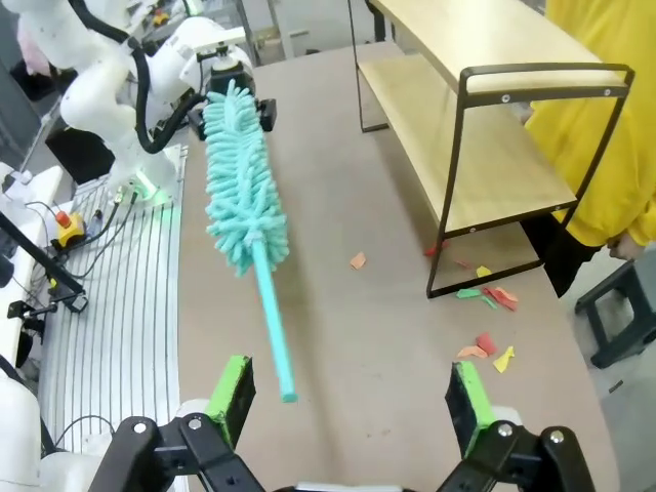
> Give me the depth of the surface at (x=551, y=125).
Around 0.611 m
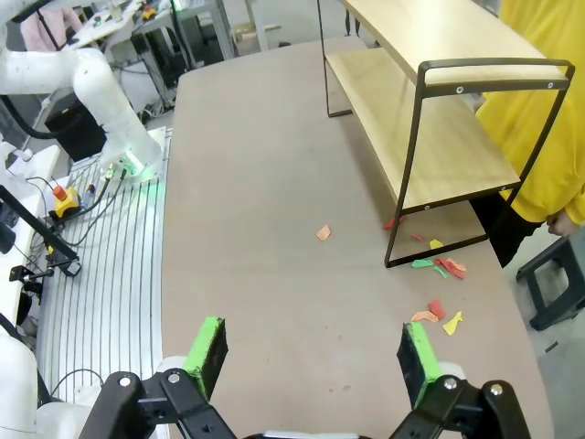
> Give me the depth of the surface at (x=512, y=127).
Around 0.524 m
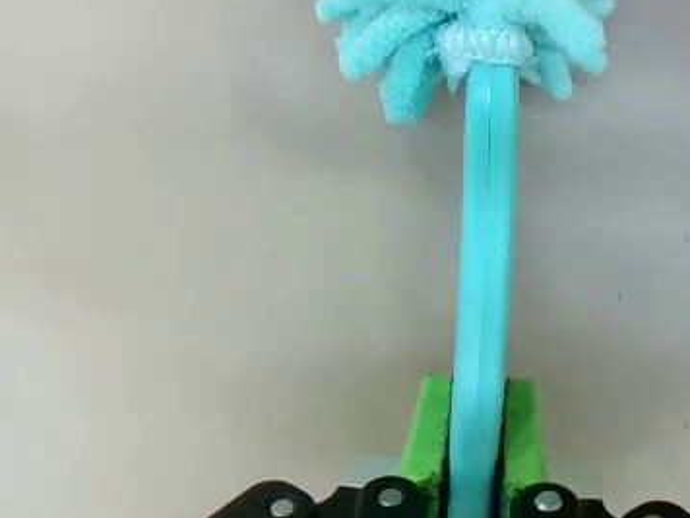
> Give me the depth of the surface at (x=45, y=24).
Around 0.249 m
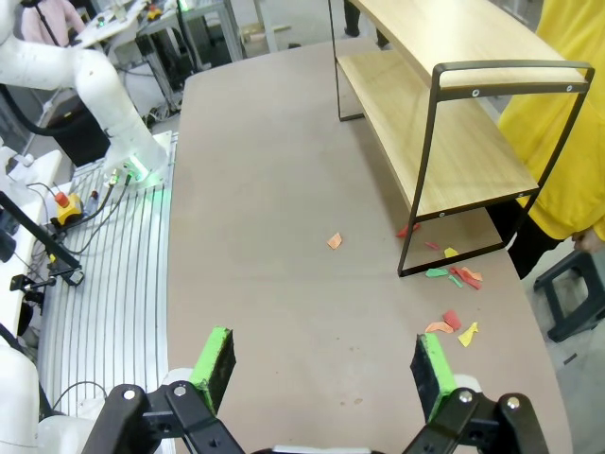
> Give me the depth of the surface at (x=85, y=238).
Around 0.863 m
